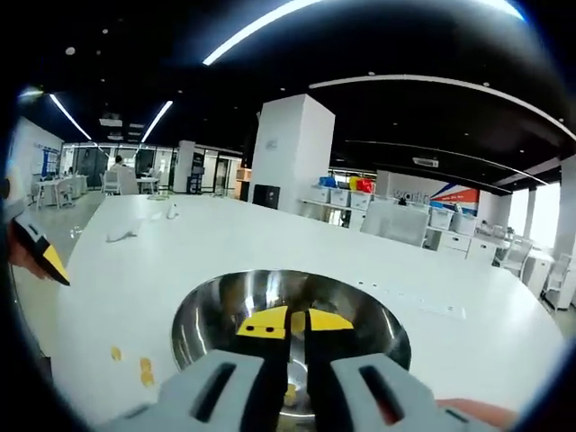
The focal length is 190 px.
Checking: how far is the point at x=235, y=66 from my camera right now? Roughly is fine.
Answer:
7 ft.
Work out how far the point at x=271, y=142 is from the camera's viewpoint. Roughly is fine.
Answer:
10 ft.
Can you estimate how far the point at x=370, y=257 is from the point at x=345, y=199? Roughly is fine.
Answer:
6 ft.
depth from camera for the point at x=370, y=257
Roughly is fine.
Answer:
2 ft.
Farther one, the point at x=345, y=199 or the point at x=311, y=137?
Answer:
The point at x=311, y=137.
